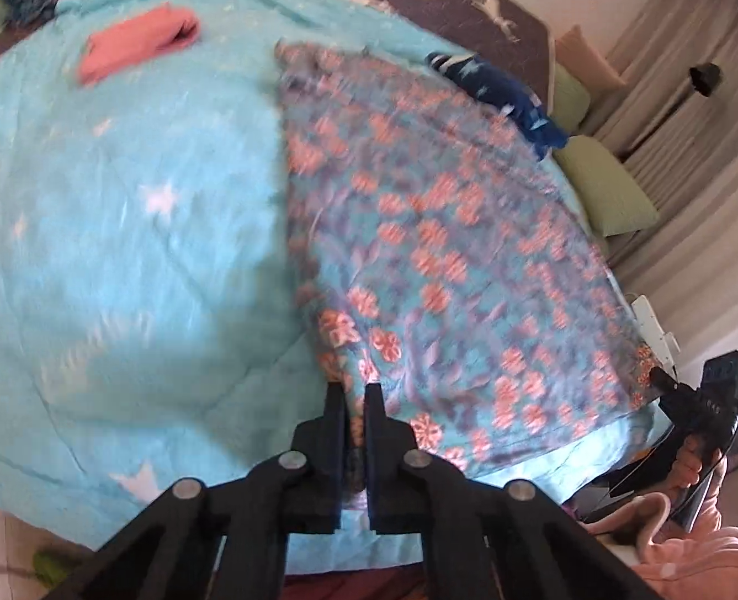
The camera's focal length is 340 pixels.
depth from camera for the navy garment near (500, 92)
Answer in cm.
49.7 centimetres
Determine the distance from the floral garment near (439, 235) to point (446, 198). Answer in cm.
5.0 centimetres
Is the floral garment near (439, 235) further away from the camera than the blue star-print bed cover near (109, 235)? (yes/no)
yes
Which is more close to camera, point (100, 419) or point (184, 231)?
point (100, 419)
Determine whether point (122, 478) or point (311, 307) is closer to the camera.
point (122, 478)
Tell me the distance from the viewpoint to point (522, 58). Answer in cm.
93.9 centimetres
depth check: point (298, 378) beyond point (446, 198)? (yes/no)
no
